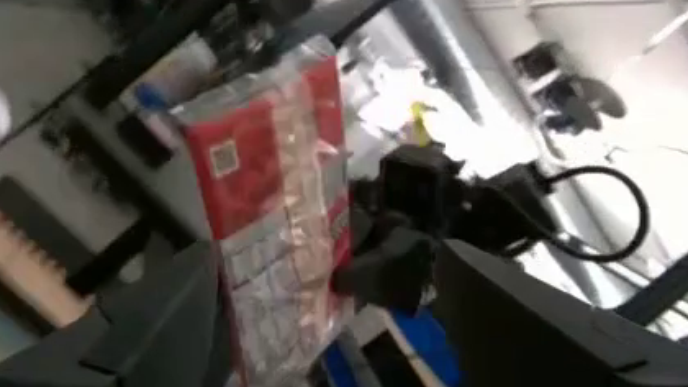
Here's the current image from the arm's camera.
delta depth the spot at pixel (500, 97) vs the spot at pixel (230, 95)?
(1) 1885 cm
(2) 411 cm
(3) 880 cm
2
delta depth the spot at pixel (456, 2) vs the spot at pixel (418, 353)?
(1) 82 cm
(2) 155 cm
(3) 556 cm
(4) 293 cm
1
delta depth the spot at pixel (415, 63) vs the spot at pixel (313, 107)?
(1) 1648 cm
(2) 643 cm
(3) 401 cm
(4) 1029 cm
3
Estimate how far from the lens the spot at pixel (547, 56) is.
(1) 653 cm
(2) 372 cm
2
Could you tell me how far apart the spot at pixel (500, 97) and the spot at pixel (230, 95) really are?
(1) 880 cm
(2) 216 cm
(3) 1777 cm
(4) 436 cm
4
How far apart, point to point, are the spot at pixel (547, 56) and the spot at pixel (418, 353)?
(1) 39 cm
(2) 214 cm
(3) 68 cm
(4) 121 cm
2
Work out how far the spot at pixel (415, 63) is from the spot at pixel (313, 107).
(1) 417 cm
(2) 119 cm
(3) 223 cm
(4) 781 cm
1
